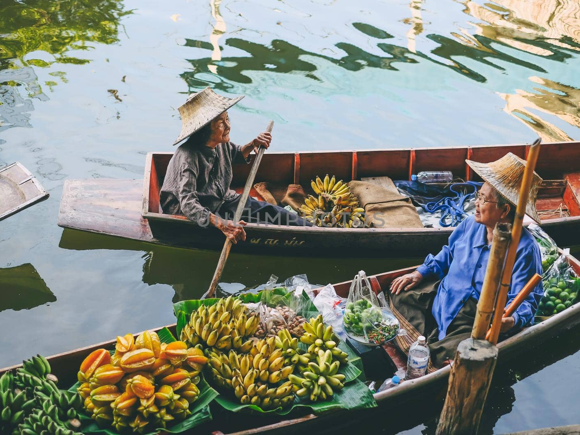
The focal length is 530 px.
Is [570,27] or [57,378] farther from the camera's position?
[570,27]

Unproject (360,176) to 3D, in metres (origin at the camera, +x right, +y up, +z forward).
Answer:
(0.84, 0.49, 6.25)

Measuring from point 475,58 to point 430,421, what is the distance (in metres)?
8.24

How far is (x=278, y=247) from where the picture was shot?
17.1 ft

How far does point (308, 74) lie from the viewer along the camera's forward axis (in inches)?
376

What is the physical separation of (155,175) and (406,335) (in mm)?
3155

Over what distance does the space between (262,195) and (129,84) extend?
14.6 feet

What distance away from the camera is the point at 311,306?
4004 millimetres

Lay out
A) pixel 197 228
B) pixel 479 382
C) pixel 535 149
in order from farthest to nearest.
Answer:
pixel 197 228 > pixel 479 382 > pixel 535 149

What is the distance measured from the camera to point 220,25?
11.0 m

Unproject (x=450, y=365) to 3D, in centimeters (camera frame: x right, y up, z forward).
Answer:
(107, -99, 352)

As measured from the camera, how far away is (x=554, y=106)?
8.84m

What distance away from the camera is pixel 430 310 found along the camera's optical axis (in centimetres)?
418

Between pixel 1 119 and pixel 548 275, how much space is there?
7460 millimetres

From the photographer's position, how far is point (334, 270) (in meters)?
5.63

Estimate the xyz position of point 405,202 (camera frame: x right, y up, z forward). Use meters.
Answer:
(1.28, 0.17, 5.83)

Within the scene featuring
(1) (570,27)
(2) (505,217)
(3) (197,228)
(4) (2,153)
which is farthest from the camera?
(1) (570,27)

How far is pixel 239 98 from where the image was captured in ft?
16.0

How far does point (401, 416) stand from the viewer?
4.01 meters

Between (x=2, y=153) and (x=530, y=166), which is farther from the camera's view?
(x=2, y=153)

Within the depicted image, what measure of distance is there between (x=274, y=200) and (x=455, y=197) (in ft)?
6.90

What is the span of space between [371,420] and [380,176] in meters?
3.19

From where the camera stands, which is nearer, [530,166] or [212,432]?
[530,166]
